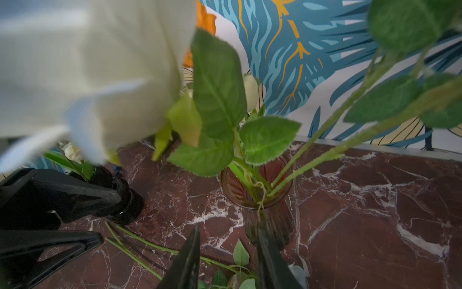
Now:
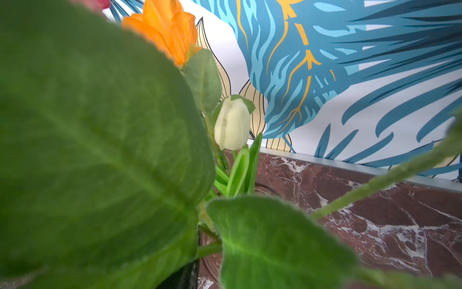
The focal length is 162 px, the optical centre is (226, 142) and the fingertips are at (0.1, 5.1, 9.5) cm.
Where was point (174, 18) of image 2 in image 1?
[203, 18]
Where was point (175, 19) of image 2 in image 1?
[204, 19]
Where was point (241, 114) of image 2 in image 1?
[253, 84]
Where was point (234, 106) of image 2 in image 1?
[248, 79]
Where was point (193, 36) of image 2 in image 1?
[213, 31]
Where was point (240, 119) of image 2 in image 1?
[253, 88]
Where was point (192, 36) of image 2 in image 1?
[213, 31]
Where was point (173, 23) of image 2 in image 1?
[202, 22]
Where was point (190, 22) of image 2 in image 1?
[212, 21]
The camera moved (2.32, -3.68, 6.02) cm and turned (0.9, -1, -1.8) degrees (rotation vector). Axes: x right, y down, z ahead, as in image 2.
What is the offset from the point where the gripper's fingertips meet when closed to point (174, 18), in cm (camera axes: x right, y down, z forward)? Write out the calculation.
In image 1: (203, 18)
Lens distortion: small
With the camera's turn undone = (203, 18) rotated by (-0.9, 1, 1.8) degrees = (210, 22)
Parallax in x = 210 - 174 = 36 px
Pixels from centre = 210 - 226 = -16 px
Depth = (focal length * move right - pixels from centre * move ahead) / parallax = (162 * 2.32 - (-16) * 6.02) / 36 = (375.84 - (-96.32)) / 36 = 472.16 / 36 = 13.1 cm
Right of the camera ≈ -4.3 cm
Down from the camera ≈ -9.3 cm
Offset = (right, down, depth) - fingertips = (-4.3, -9.3, 13.1) - (0.1, 5.1, 9.5) = (-4.4, -14.4, 3.6) cm
Between the fingers? no
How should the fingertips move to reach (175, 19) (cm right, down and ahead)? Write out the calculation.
In image 1: (204, 19)
Lens distortion: small
With the camera's turn undone = (204, 19) rotated by (-0.9, 1, 1.8) degrees = (211, 23)
Parallax in x = 211 - 175 = 36 px
Pixels from centre = 211 - 226 = -15 px
Depth = (focal length * move right - pixels from centre * move ahead) / parallax = (162 * 2.32 - (-15) * 6.02) / 36 = (375.84 - (-90.3)) / 36 = 466.14 / 36 = 12.9 cm
Right of the camera ≈ -4.1 cm
Down from the camera ≈ -9.1 cm
Offset = (right, down, depth) - fingertips = (-4.1, -9.1, 12.9) - (0.1, 5.1, 9.5) = (-4.2, -14.2, 3.4) cm
Between the fingers? no
